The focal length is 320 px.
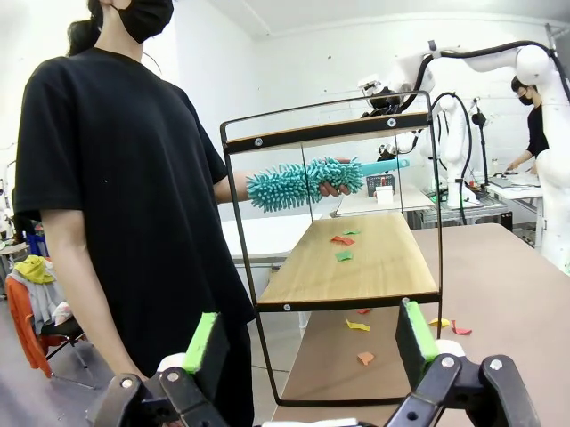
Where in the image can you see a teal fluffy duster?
(293, 182)

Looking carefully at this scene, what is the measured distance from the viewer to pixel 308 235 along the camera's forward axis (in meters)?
0.590

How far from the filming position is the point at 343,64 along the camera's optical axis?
3.067 m

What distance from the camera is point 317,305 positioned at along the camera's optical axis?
0.335 metres

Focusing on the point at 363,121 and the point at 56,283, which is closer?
the point at 363,121

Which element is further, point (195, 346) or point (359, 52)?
point (359, 52)

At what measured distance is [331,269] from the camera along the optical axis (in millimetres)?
414

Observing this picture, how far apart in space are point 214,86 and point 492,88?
2.889m

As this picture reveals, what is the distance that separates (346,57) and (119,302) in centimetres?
337.5

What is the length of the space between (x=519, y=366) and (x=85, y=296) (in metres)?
0.589

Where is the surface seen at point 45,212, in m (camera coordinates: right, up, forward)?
(-0.304, 0.022, 0.317)

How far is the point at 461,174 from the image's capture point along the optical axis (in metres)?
1.847

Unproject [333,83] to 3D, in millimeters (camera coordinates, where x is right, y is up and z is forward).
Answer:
(440, 1551, 3136)

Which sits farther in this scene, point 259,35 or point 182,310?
point 259,35

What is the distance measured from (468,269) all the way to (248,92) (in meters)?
2.807

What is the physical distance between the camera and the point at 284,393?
407 millimetres

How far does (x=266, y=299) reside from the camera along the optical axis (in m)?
0.353

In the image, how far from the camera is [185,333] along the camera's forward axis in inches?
18.31
